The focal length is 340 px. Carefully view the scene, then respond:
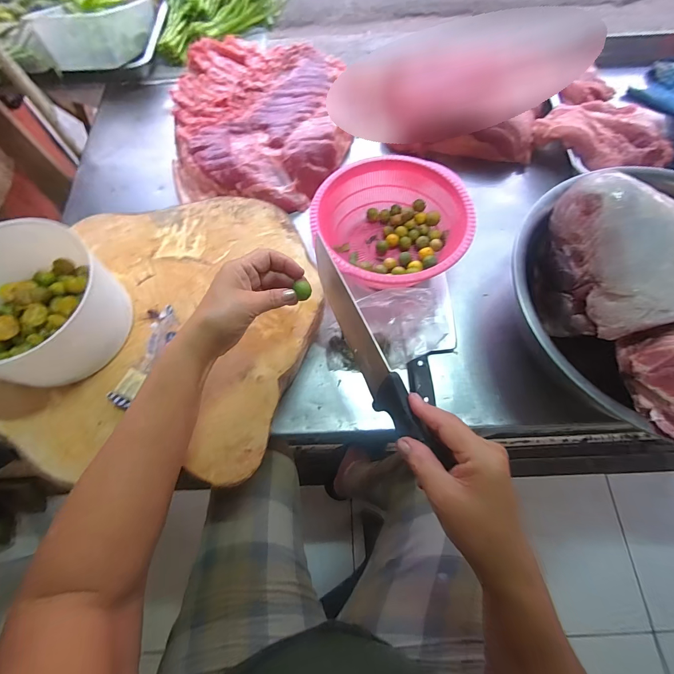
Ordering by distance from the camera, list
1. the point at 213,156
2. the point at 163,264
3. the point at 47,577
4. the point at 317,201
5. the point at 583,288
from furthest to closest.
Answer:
1. the point at 213,156
2. the point at 317,201
3. the point at 163,264
4. the point at 583,288
5. the point at 47,577

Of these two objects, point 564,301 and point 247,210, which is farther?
point 247,210

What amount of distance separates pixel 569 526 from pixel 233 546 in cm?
107.6

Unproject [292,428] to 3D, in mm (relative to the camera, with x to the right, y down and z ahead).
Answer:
(-62, 129, 483)

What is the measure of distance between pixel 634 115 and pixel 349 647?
0.997 metres

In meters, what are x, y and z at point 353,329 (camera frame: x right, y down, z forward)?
(0.018, -0.008, 0.371)

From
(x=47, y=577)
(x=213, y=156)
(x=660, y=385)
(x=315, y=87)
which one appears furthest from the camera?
(x=315, y=87)

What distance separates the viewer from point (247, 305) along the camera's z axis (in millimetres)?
342

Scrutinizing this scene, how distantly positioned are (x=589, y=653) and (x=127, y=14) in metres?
1.923

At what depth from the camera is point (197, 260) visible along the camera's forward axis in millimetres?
474

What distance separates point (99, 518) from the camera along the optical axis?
269 mm

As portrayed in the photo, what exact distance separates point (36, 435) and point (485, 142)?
2.639 ft

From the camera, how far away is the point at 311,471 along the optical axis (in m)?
0.940

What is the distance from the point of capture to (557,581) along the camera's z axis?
1021 mm

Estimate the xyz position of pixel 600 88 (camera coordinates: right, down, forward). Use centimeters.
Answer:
(52.4, -49.3, 68.4)

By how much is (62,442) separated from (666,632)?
1474 mm

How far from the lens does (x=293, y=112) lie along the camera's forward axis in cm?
64.0

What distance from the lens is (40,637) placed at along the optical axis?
22.1 centimetres

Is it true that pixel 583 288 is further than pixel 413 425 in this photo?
Yes

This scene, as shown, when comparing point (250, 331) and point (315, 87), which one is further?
point (315, 87)

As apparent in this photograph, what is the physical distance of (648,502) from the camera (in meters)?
1.019

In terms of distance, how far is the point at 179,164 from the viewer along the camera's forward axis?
62.0 centimetres

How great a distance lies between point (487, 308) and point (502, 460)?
338 mm
